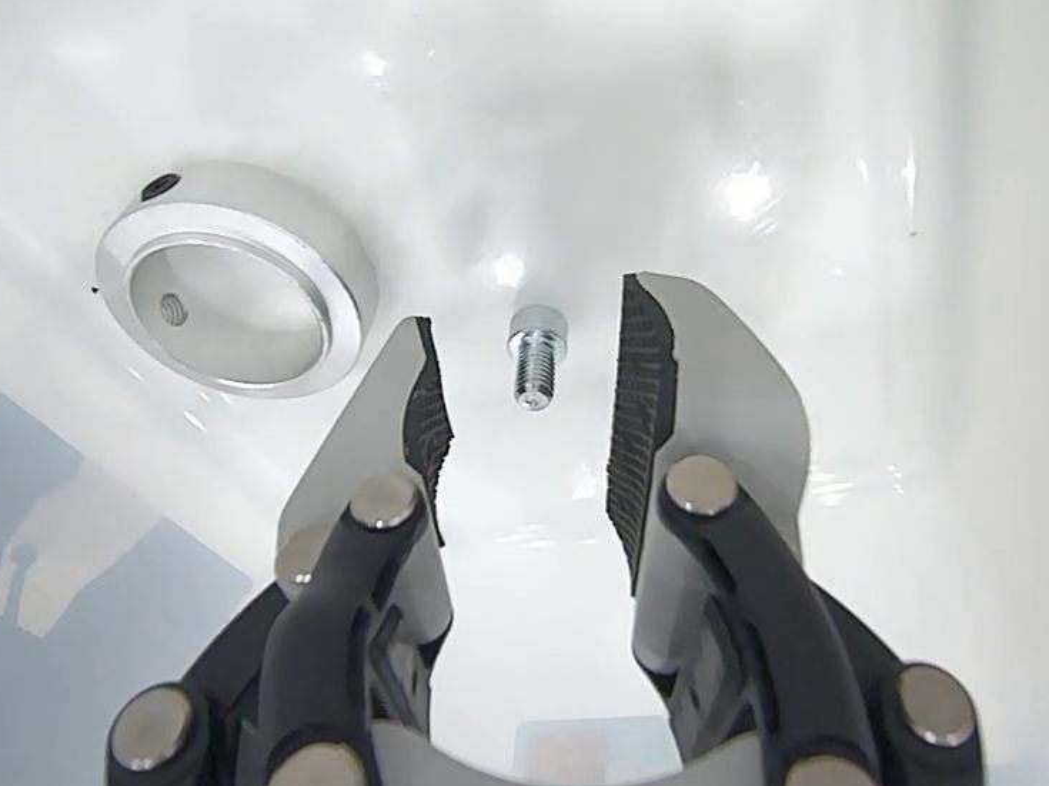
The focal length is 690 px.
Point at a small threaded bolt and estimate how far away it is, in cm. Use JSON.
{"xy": [538, 331], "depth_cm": 14.4}
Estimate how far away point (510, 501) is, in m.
0.195
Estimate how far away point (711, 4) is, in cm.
10.0
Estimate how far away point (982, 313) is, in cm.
14.1
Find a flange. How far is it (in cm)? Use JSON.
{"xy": [253, 248], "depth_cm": 12.3}
